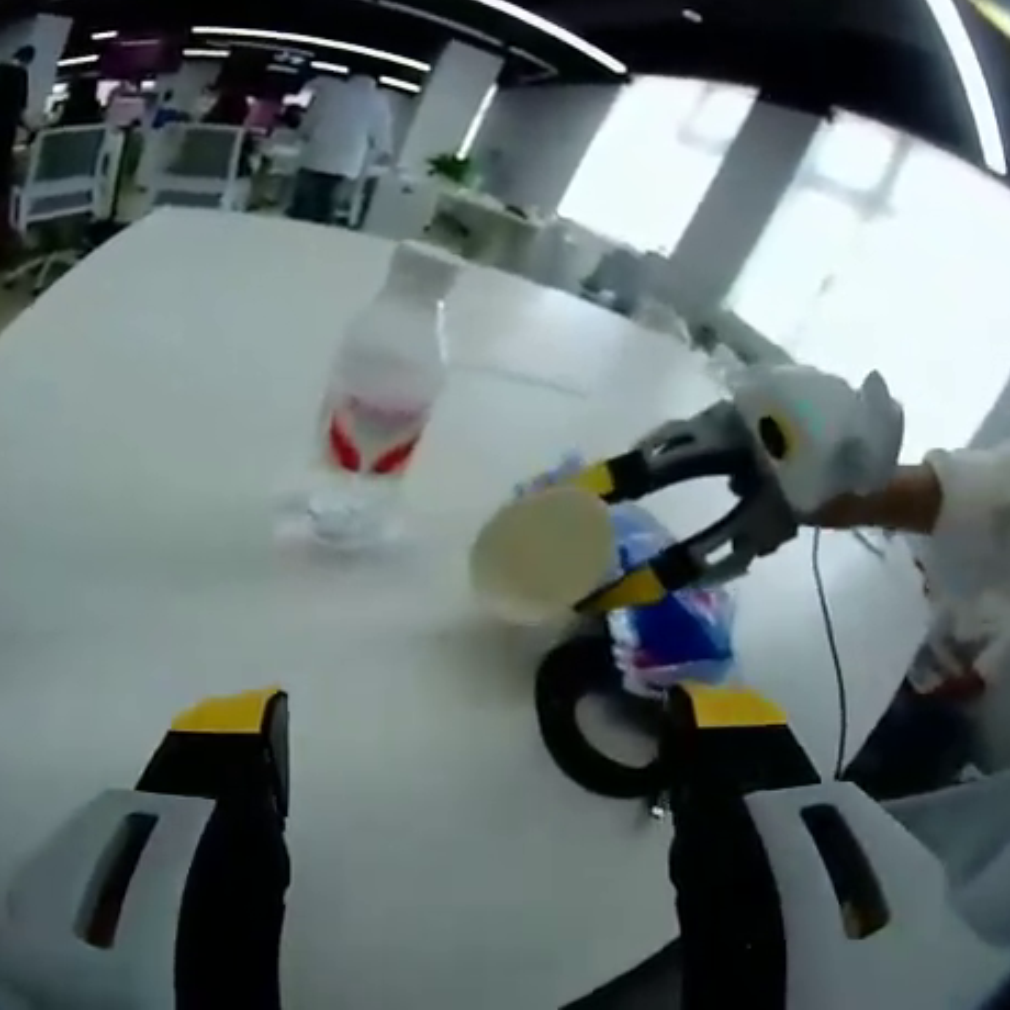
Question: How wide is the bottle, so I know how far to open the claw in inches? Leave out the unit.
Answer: 1.9

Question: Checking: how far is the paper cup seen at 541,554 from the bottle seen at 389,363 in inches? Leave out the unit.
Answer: 4.4

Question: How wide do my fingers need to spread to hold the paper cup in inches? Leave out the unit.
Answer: 3.0

